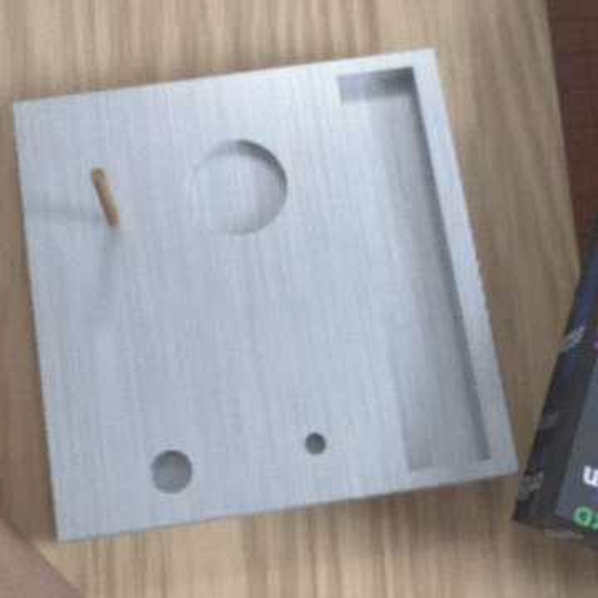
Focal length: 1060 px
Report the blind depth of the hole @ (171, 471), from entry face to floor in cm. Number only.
1.6

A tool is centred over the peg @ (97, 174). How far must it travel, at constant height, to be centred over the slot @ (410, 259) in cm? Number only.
10.1

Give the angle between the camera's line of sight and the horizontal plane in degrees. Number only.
76

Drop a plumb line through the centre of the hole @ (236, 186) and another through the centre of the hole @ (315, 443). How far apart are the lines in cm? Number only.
9.1

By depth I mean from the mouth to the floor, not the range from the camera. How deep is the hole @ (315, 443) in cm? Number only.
1.2

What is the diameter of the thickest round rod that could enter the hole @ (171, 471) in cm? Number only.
1.4

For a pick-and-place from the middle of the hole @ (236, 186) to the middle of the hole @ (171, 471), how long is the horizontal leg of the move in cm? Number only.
9.8

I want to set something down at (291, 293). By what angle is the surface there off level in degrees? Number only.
0

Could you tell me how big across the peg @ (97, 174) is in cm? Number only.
0.4

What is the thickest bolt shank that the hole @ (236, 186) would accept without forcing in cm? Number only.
3.5

